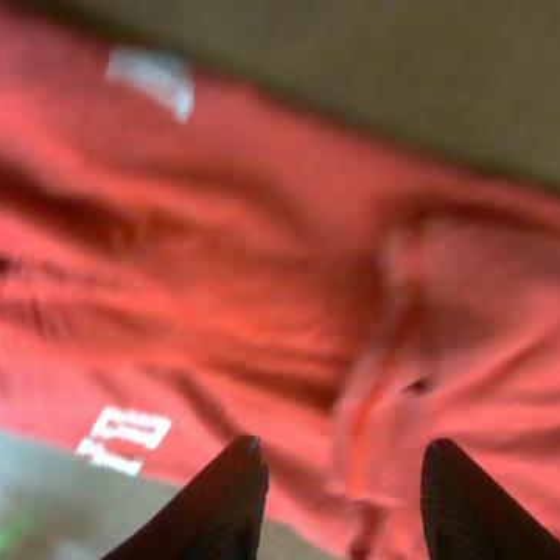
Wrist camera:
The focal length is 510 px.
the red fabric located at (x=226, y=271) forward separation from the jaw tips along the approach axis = 5.3 inches
